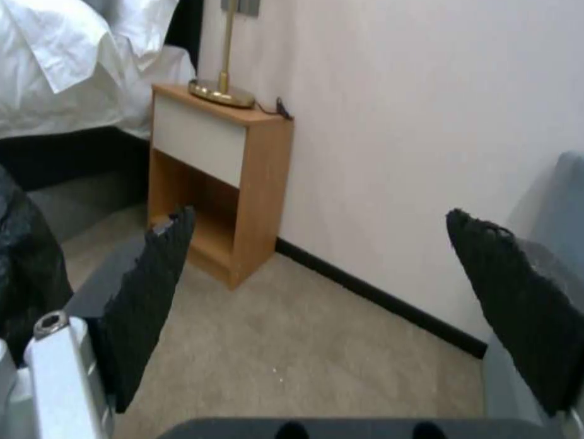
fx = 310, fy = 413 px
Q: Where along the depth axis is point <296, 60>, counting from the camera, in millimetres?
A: Roughly 1155 millimetres.
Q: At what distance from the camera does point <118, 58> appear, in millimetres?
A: Estimated at 859 millimetres.
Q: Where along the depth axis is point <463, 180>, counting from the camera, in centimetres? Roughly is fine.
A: It's roughly 97 centimetres from the lens.
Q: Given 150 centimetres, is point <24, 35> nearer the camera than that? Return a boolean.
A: true
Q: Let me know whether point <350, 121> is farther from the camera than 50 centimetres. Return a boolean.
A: true
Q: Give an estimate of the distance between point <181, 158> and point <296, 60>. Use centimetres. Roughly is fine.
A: ~50 centimetres
